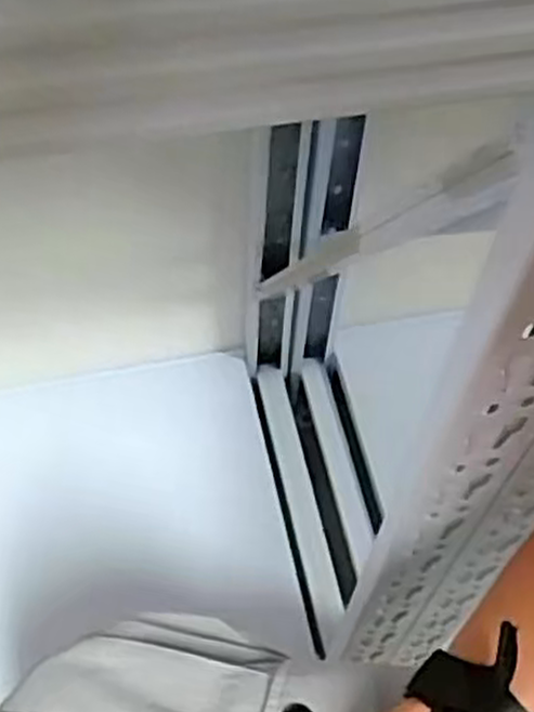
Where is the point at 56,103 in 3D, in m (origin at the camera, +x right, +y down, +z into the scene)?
(-0.044, -0.053, 0.181)

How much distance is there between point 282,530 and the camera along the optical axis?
1.017 m

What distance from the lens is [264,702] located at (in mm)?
428

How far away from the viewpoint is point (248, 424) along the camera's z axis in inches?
41.19

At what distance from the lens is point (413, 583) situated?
1.869 feet

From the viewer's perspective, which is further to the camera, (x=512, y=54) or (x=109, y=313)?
(x=109, y=313)

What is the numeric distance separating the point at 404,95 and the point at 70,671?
0.359m

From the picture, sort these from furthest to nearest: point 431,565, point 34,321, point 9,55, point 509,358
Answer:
point 34,321 → point 431,565 → point 509,358 → point 9,55

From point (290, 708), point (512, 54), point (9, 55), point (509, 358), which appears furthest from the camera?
point (290, 708)

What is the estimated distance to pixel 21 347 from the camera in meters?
1.012

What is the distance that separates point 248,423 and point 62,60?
2.910 ft

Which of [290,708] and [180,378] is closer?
[290,708]

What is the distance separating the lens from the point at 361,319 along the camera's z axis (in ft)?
3.479

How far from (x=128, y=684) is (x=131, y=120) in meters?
0.335

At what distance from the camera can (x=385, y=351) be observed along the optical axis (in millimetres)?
1071

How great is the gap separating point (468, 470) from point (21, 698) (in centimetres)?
25.2

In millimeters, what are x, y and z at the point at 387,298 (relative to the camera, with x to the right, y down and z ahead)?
(148, -71, 1048)

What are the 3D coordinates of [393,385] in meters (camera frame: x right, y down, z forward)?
(0.160, 0.038, 1.080)

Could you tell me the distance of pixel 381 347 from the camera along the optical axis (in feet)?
3.514

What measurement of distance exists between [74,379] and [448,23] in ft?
2.972

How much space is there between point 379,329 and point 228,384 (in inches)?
7.88

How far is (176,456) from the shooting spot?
1.049m

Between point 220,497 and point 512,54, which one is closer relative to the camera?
point 512,54
